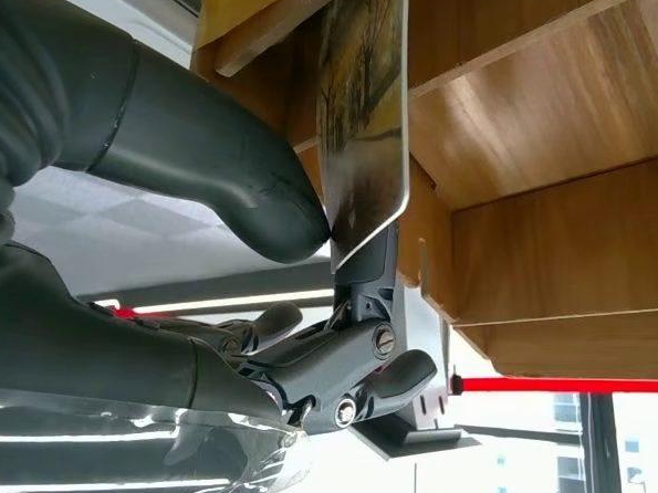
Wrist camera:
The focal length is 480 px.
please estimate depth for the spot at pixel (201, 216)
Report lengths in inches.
Roughly 109.6 in.
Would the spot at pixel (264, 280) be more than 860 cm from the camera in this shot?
No.
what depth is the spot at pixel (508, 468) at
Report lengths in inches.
Roughly 138.6 in.
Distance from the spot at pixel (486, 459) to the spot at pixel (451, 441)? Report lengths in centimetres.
Roughly 272.7 cm.
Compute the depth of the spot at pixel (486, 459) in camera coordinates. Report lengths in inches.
Roughly 143.5 in.
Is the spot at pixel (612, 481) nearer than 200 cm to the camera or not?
No.
